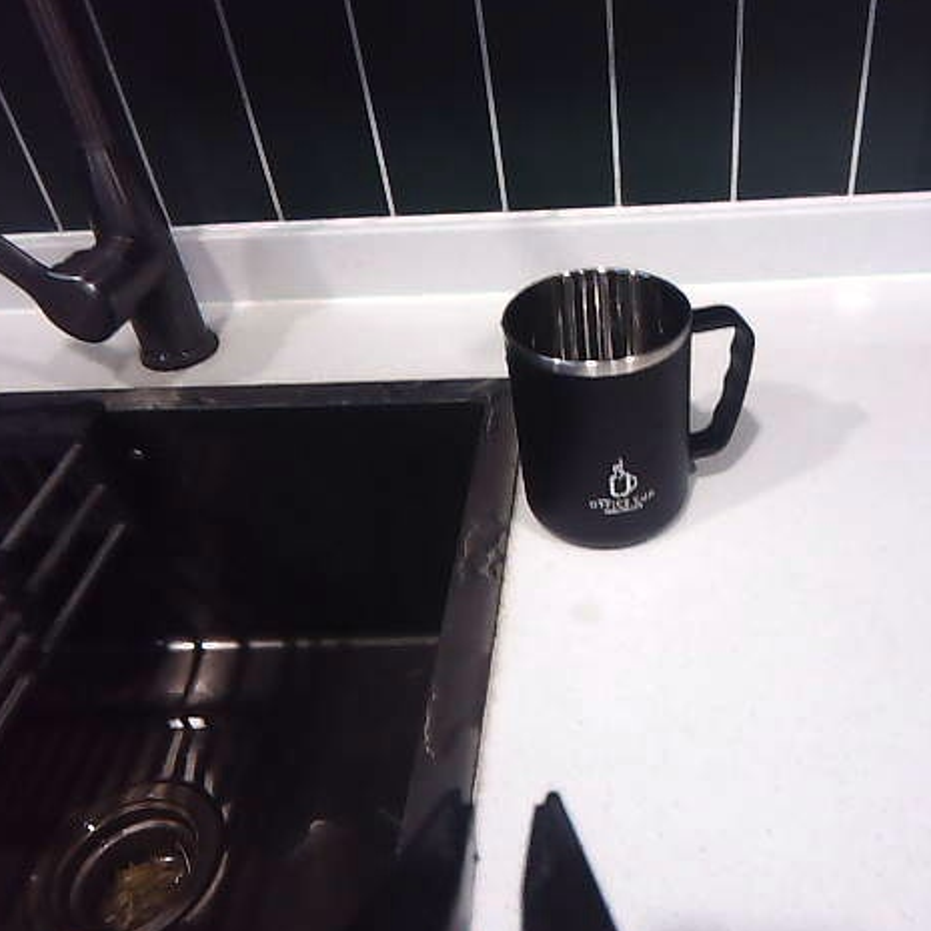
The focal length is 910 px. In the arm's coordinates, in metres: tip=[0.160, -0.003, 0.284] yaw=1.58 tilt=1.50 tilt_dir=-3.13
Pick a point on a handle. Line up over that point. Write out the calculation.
Handle: at (709, 441)
Going straight down, the gripper lands: below the picture
Gap right in the picture ~ 0.051 m
Gap up in the picture ~ 0.328 m
Picture right, in the arm's axes = (cos(yaw), sin(yaw)) = (cos(1.58), sin(1.58)) = (-0.009, 1.000)
Picture up, in the arm's axes = (-sin(yaw), cos(yaw)) = (-1.000, -0.009)
Move = gap right * picture right + gap up * picture up = 0.051 * (-0.009, 1.000) + 0.328 * (-1.000, -0.009) = (-0.328, 0.048) m
Goal = tip + move = (0.160, -0.003) + (-0.328, 0.048) = (-0.168, 0.045) m
Length of the move = sqrt((-0.328)**2 + 0.048**2) = 0.331 m
Already lined up (within 0.02 m)? 0.331 >= 0.02, so no
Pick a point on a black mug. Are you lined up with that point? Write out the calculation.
Black mug: at (597, 337)
Going straight down, the gripper lands: below the picture
Gap right in the picture ~ -0.003 m
Gap up in the picture ~ 0.346 m
Picture right, in the arm's axes = (cos(yaw), sin(yaw)) = (cos(1.58), sin(1.58)) = (-0.009, 1.000)
Picture up, in the arm's axes = (-sin(yaw), cos(yaw)) = (-1.000, -0.009)
Move = gap right * picture right + gap up * picture up = -0.003 * (-0.009, 1.000) + 0.346 * (-1.000, -0.009) = (-0.346, -0.006) m
Goal = tip + move = (0.160, -0.003) + (-0.346, -0.006) = (-0.186, -0.009) m
Length of the move = sqrt((-0.346)**2 + (-0.006)**2) = 0.346 m
Lined up (within 0.02 m)? 0.346 >= 0.02, so no
